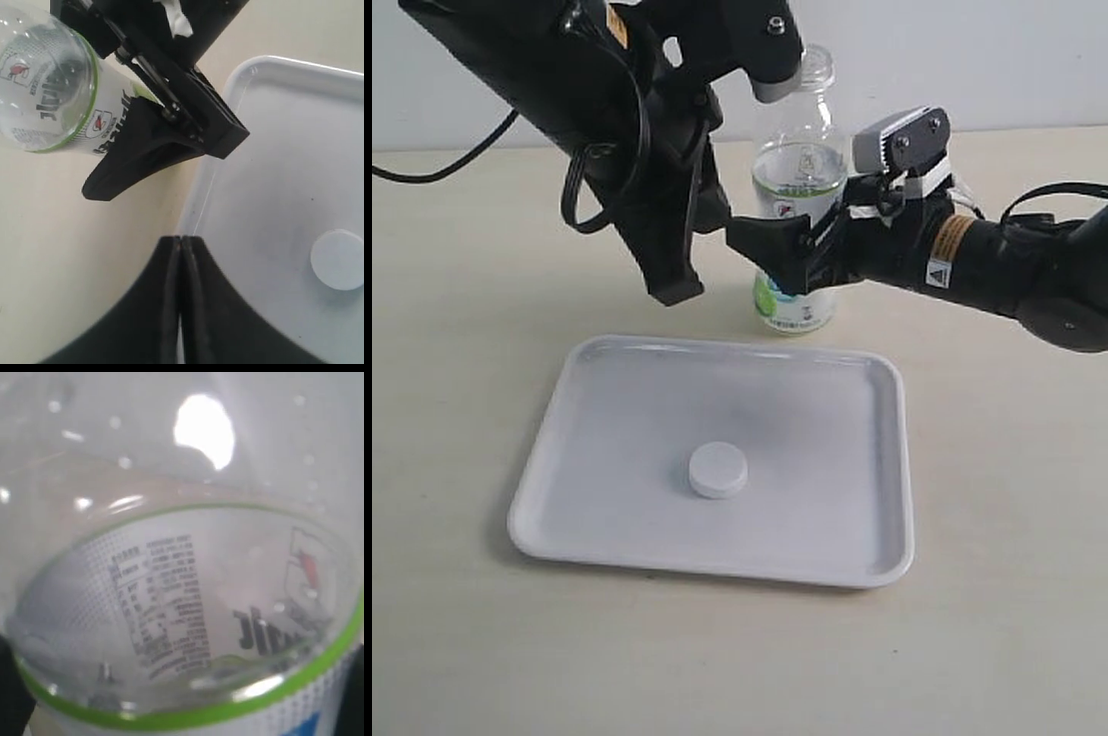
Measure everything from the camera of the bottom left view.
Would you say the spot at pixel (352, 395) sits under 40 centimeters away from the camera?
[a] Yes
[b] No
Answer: a
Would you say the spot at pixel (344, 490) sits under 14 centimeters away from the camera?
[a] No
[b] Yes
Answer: a
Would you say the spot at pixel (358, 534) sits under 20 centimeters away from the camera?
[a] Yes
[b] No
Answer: b
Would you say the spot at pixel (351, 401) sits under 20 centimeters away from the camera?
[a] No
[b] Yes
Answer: a
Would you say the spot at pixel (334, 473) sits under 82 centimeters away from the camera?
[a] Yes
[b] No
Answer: a
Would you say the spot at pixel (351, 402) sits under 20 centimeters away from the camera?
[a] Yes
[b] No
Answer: b
